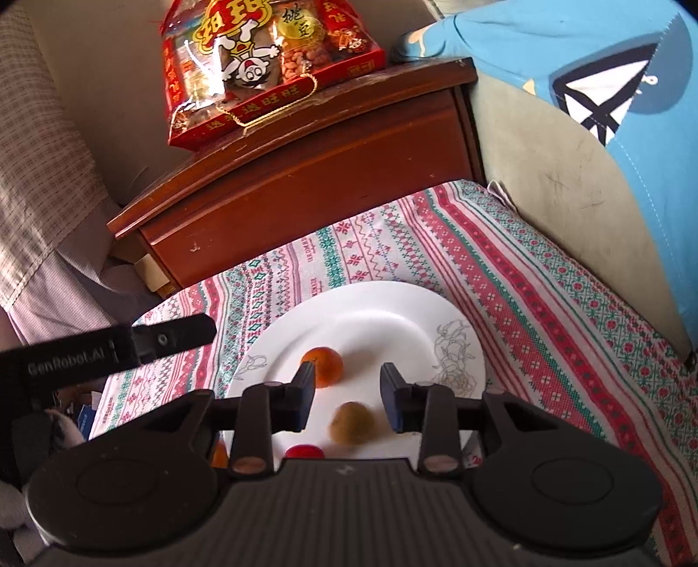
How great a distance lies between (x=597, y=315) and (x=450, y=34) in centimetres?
33.5

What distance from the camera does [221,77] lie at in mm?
416

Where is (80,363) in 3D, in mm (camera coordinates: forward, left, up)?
(92, 101, -26)

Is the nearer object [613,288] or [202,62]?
[613,288]

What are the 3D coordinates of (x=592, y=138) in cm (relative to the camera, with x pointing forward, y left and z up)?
(15.7, -17.3, 10.8)

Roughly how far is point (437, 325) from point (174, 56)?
0.619 m

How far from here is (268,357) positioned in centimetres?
28.2

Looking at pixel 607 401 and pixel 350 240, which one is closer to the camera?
pixel 607 401

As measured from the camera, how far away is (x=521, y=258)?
0.254m

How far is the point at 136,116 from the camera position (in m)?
0.593

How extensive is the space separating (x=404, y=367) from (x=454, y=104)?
30.5 centimetres

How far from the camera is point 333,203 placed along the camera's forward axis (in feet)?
1.257

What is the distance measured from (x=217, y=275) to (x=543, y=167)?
0.396 metres

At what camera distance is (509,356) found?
205 millimetres

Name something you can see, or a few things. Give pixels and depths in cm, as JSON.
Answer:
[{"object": "brown kiwi", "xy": [351, 423], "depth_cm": 19.8}, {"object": "orange", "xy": [325, 364], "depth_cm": 23.1}, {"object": "red fruit", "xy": [305, 451], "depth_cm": 19.0}]

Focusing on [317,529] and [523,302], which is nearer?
[317,529]

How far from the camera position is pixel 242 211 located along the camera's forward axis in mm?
374

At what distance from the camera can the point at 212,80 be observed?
42.0 cm
